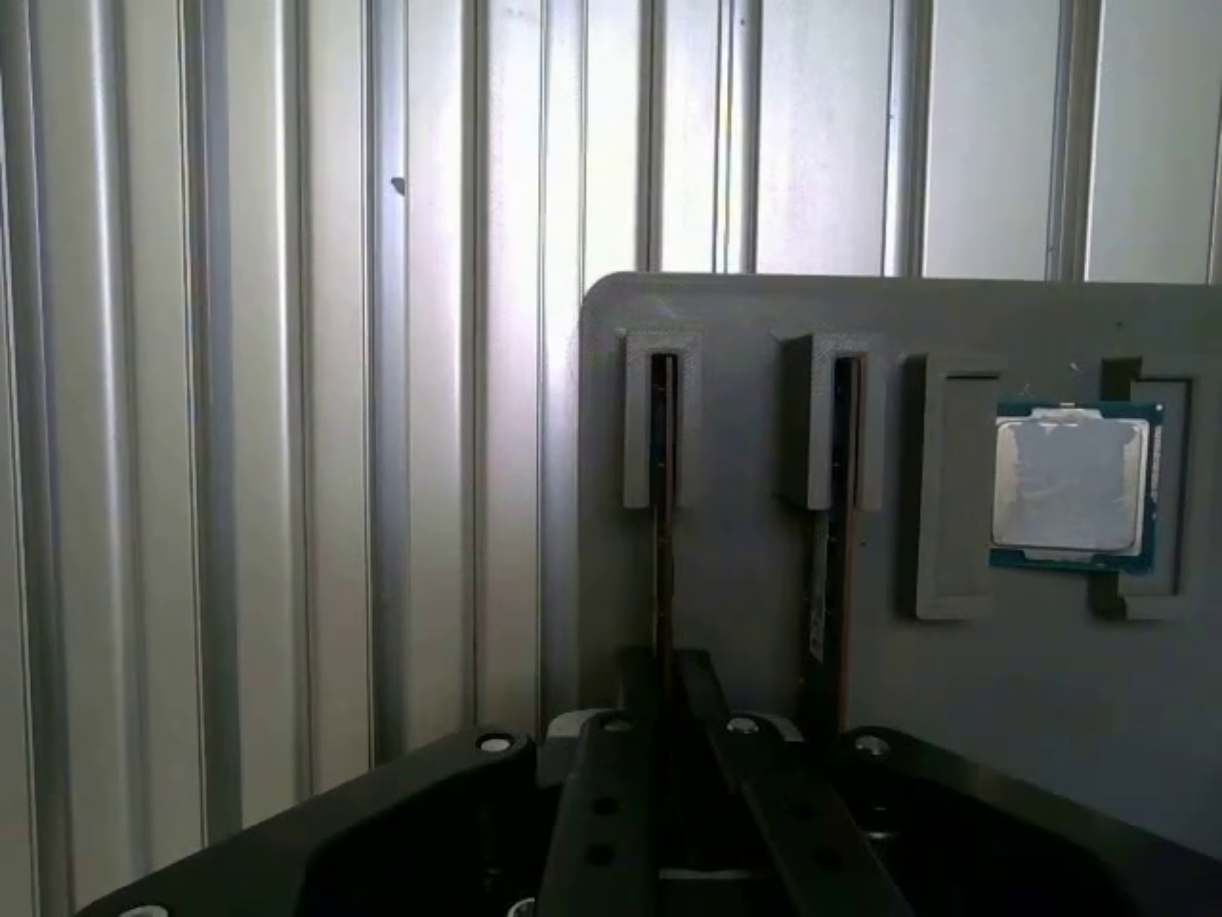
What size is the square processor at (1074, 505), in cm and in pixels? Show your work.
Physical size ≈ 3.6 cm
Edges: (1071, 569), (1080, 405)
Size in the image = √((1080 − 1071)² + (569 − 405)²) = 164 px
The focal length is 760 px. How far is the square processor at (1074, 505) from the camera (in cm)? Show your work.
Depth = focal length × physical size / size in the image = 760 × 3.6 / 164 = 16.7 cm
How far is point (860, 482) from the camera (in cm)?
15.0
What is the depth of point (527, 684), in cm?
17.9
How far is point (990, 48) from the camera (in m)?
0.17
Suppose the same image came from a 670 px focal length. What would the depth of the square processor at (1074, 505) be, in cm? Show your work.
Depth = focal length × physical size / size in the image = 670 × 3.6 / 164 = 14.7 cm
